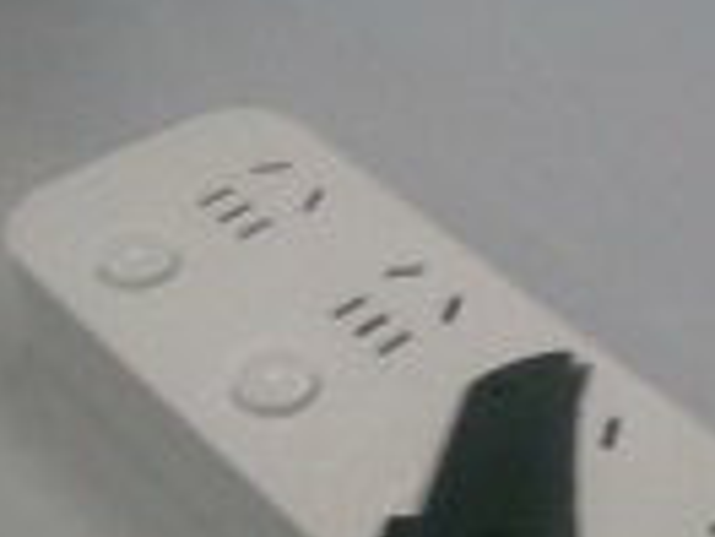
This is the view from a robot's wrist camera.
Q1. depth of the white plastic four-outlet power strip near (398, 458)
Measure in millimetres.
A1. 210 mm.

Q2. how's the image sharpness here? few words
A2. soft and blurry, low detail

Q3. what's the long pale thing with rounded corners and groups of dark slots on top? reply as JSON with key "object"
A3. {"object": "power strip"}

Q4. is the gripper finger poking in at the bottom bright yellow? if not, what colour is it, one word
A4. Black

